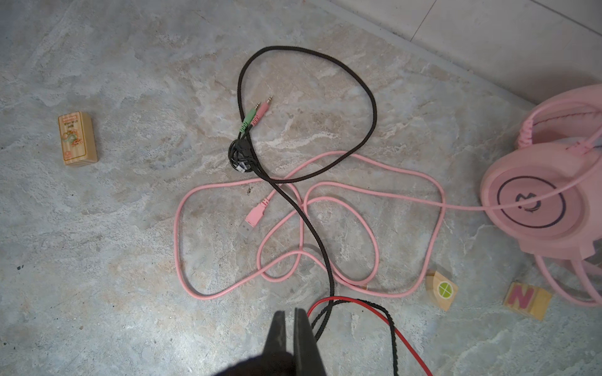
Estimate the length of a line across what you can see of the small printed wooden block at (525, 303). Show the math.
Actual size ≈ 3.3 cm
Endpoints: (522, 314), (532, 285)
Apparent size = √((532 - 522)² + (314 - 285)²) = 31 px
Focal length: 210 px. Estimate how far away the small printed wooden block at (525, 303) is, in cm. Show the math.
Depth = focal length × actual size / apparent size = 210 × 3.3 / 31 = 22.4 cm
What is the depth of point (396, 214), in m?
0.266
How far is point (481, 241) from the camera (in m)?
0.264
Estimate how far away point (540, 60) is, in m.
0.273
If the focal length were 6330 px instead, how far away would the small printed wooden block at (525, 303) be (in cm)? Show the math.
Depth = focal length × actual size / apparent size = 6330 × 3.3 / 31 = 673.8 cm
